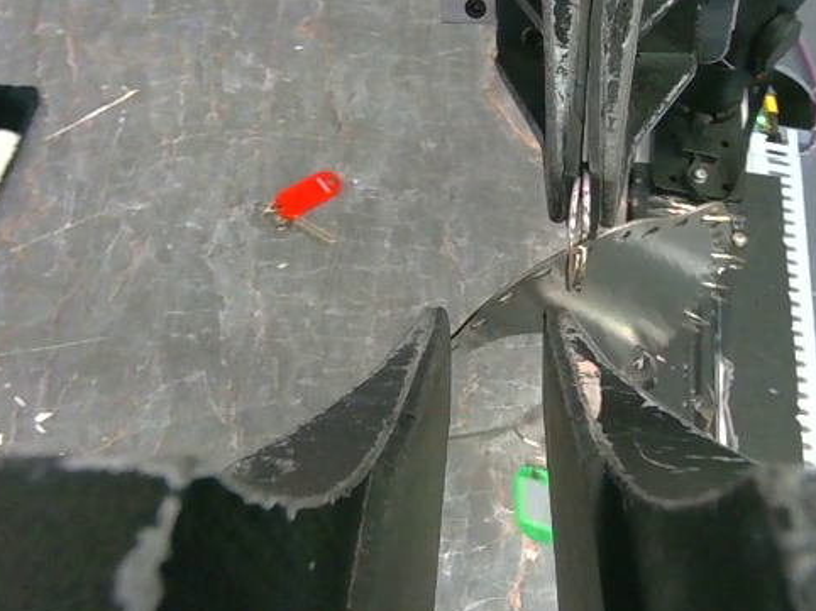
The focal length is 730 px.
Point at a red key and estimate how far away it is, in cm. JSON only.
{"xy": [315, 190], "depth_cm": 50.3}
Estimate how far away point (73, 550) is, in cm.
3.1
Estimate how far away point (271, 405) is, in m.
0.432
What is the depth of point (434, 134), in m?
0.541
